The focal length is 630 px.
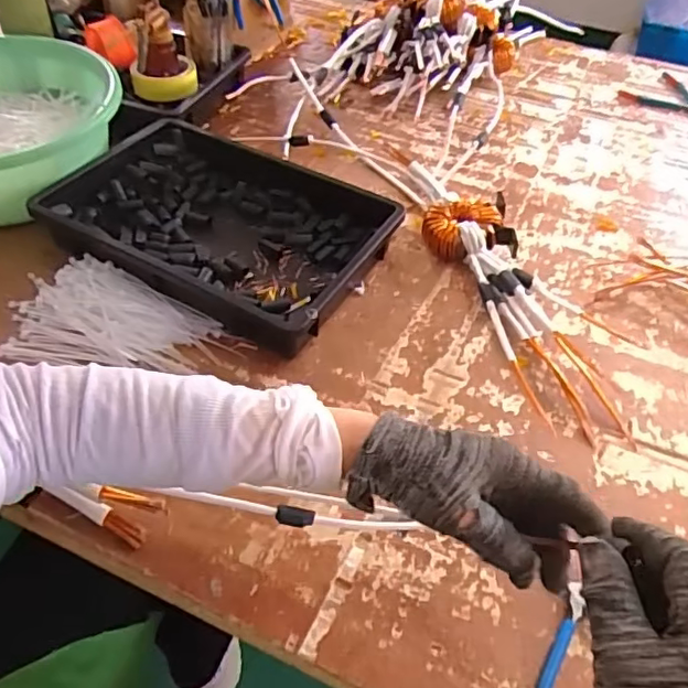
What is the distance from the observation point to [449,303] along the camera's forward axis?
716 millimetres

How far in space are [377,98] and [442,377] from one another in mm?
574

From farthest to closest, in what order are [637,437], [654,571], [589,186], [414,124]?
[414,124] > [589,186] > [637,437] > [654,571]

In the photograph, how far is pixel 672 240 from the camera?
2.632ft

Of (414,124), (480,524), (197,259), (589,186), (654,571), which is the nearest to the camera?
(654,571)

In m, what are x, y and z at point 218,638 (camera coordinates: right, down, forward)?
(-0.176, 0.414, 0.879)

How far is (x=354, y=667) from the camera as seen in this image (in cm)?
45.2

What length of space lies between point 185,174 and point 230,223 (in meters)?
0.11

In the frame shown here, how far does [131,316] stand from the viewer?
0.65 metres

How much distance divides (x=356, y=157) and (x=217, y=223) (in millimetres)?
238

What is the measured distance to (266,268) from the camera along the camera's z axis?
73.5 cm

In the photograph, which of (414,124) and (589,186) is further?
(414,124)

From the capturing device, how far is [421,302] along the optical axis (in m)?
0.71

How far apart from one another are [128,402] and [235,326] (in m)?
0.29

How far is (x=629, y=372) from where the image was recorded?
655 mm

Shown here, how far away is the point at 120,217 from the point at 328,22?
2.367 feet

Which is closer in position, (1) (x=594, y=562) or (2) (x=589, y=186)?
(1) (x=594, y=562)

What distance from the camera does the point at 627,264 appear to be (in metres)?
0.75

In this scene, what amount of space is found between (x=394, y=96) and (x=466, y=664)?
84.4cm

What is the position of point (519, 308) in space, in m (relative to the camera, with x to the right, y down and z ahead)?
(0.198, -0.040, 0.703)

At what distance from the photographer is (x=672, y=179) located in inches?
35.60

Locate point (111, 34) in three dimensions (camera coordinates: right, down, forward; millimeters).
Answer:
(-355, -473, 957)
